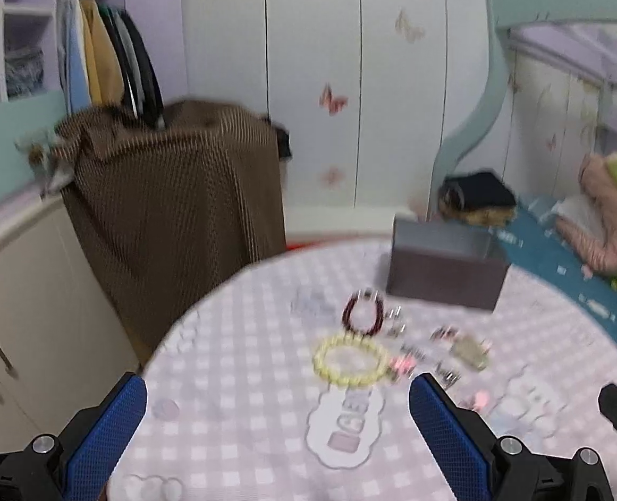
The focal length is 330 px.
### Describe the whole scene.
A round table with a pale checked cover holds an open box, beaded loops and some small trinkets. Behind it are a chair draped in brown cloth, hanging clothes and white panels with butterfly decorations. Two blue-padded gripper fingers reach in from the bottom of the view.

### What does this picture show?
It shows a gripper's view of a bedroom table with jewellery and small trinkets laid out near an open box.

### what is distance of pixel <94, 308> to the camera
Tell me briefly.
Depth: 78.2cm.

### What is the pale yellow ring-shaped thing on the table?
A beaded bracelet or necklace

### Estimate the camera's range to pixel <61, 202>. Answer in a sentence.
Pixel <61, 202> sits about 65.4cm away.

